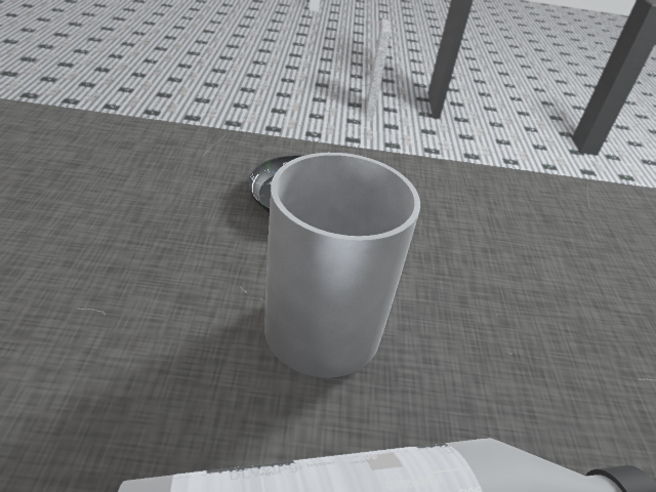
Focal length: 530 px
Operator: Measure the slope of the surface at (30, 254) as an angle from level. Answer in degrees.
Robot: Around 0 deg.
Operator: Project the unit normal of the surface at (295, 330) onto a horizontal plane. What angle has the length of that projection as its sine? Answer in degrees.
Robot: Around 89 deg.
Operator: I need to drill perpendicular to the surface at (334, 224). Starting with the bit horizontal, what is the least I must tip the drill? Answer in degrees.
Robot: Around 0 deg.
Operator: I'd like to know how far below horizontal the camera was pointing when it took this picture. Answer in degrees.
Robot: Around 40 deg.
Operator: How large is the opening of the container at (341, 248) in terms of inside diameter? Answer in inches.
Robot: Around 2.3 inches.
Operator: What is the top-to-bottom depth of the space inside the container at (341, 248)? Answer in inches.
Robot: Around 3.4 inches.
